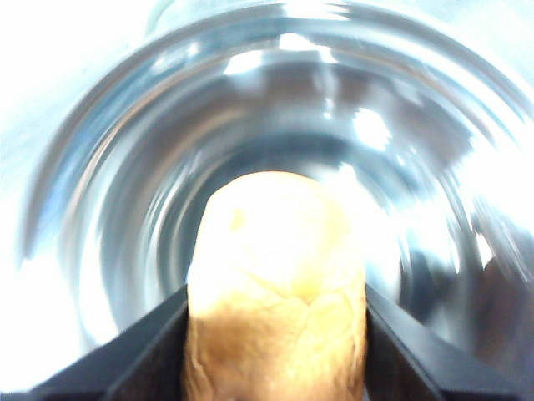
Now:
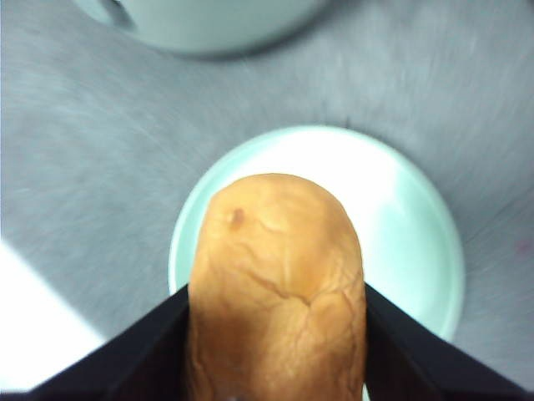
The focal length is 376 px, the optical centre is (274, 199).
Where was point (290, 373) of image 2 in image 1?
moved
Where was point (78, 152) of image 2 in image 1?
out of view
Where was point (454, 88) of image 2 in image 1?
out of view
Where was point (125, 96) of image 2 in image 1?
hidden
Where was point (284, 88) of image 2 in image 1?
out of view
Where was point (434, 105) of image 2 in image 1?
out of view
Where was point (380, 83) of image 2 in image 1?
out of view
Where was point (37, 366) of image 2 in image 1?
out of view
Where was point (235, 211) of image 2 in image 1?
moved
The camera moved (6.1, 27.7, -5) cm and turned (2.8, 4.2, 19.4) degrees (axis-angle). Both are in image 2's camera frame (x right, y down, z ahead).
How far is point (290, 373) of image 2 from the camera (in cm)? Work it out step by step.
In image 1: it moved, so can't triangulate
Depth by eye ≈ 7.9 cm
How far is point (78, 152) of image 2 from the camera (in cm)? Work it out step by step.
In image 1: out of view, so can't triangulate
Depth by eye ≈ 32.3 cm
